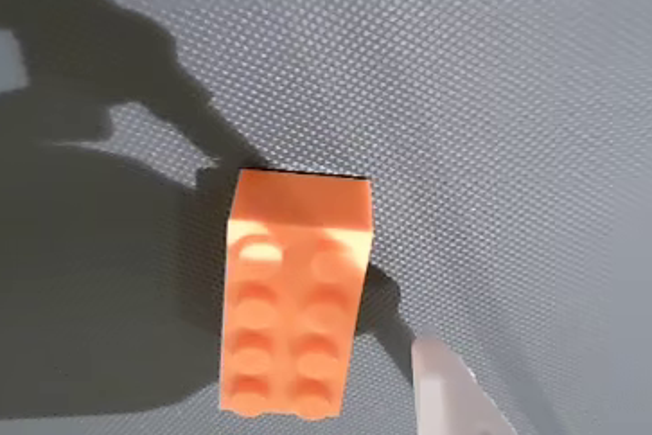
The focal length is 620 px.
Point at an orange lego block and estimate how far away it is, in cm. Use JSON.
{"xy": [290, 295], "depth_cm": 9.2}
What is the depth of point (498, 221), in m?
0.105
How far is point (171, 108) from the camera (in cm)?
9.4
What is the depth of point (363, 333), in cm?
11.5
